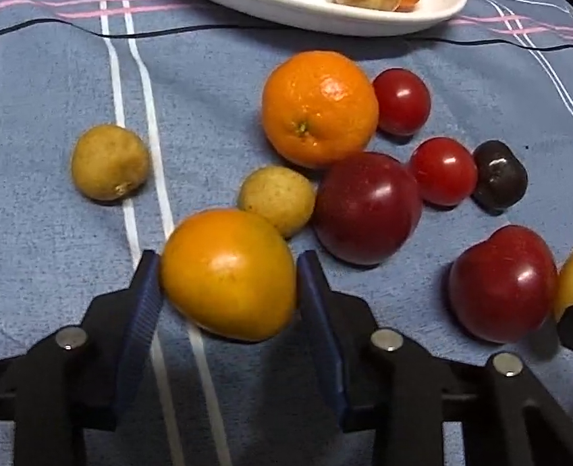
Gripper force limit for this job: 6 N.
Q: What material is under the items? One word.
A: Cloth
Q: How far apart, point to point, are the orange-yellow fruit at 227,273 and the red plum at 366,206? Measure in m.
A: Around 0.050 metres
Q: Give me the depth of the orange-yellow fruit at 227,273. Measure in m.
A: Around 0.106 metres
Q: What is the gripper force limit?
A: 6 N
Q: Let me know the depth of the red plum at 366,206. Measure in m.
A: Around 0.129 metres
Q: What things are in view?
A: Assorted round fruits, a white dish, a thin dark cord, gripper fingers
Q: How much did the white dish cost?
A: I can't tell the dish's price from a photo.
